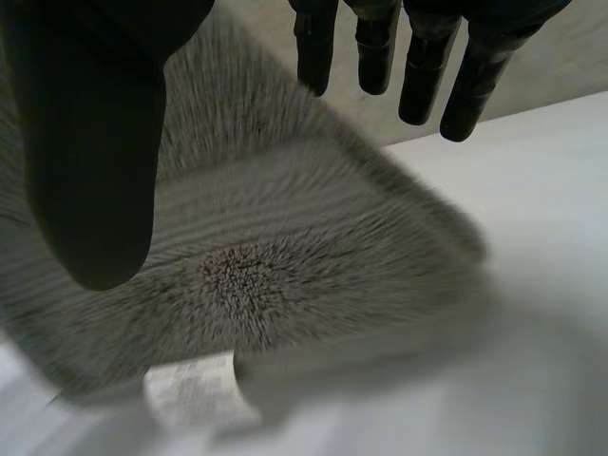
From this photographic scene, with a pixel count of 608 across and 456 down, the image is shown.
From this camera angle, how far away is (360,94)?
710 mm

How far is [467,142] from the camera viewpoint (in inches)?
21.84

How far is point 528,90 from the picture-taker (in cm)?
56.5

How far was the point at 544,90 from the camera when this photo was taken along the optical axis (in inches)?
21.84

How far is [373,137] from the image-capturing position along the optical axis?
73.7 centimetres

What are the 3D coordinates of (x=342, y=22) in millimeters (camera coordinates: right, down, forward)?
(75, -362, 664)

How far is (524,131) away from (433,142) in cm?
14.9

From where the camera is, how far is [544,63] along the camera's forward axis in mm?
540

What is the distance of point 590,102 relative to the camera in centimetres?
50.4

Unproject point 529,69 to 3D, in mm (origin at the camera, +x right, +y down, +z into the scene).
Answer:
(341, -231, 553)

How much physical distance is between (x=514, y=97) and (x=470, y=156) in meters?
0.168

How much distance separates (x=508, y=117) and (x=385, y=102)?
210 mm

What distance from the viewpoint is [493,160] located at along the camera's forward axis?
458 mm

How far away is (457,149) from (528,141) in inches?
3.82

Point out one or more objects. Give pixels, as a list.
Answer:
- towel (284,266)
